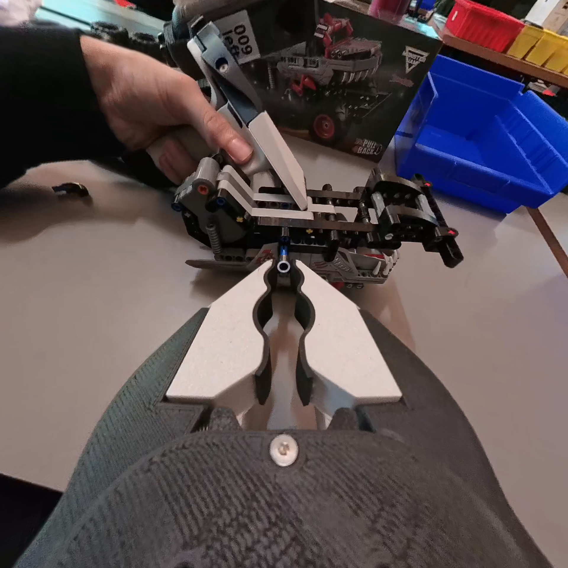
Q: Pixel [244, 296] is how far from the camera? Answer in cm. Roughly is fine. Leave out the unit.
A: 10
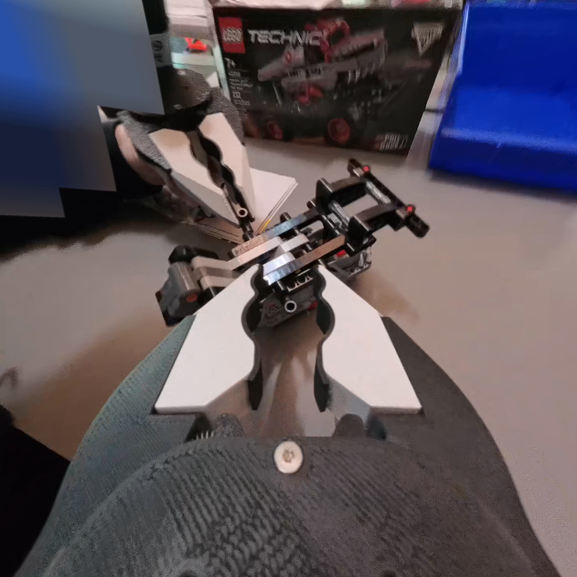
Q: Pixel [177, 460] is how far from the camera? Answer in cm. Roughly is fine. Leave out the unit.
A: 5
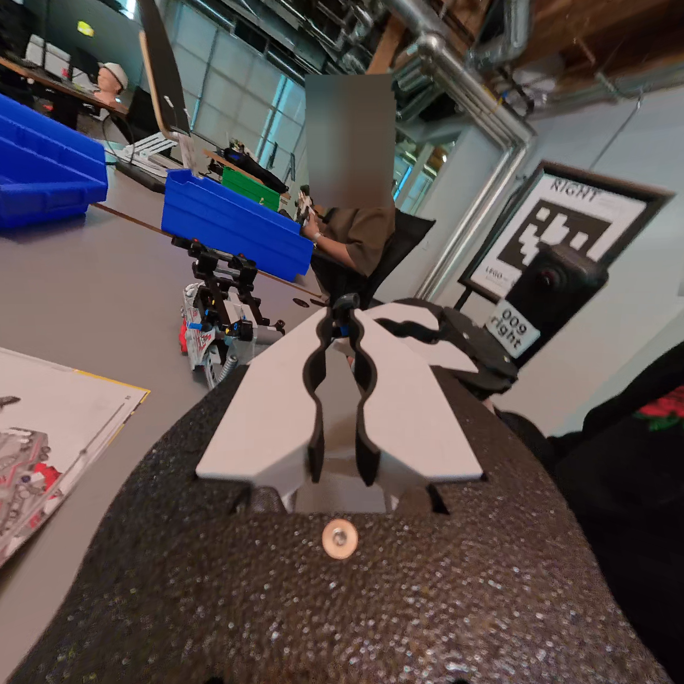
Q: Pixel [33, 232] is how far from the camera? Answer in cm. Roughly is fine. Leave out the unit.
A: 34
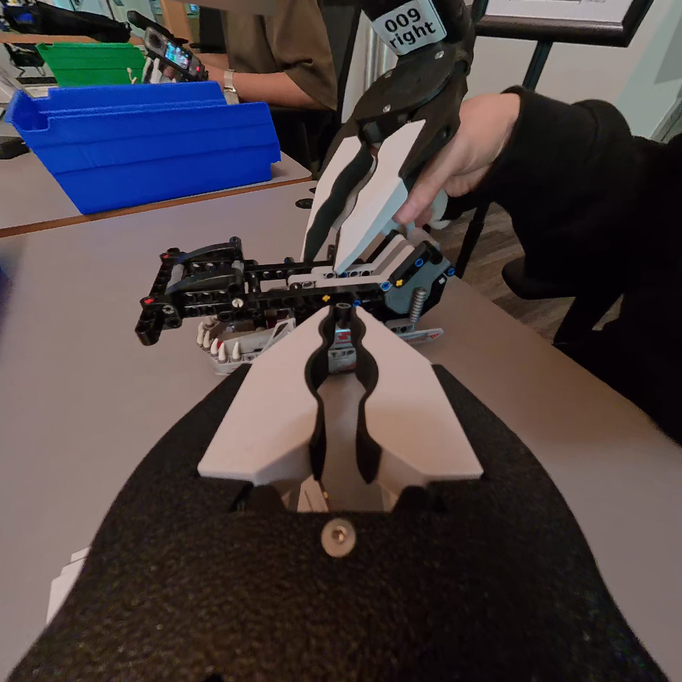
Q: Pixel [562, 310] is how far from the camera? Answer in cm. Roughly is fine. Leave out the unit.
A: 145
